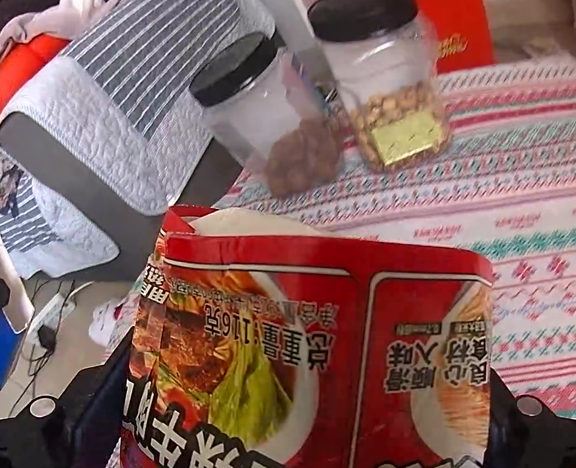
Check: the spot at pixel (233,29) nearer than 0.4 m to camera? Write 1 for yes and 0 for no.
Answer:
0
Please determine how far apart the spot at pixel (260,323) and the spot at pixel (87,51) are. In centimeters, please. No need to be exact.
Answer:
58 cm
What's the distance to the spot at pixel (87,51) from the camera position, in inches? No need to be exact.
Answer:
18 in
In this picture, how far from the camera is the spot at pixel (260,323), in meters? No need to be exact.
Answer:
0.07 m
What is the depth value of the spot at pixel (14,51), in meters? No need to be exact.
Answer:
0.50 m
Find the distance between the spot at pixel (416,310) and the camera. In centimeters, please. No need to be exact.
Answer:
6 cm
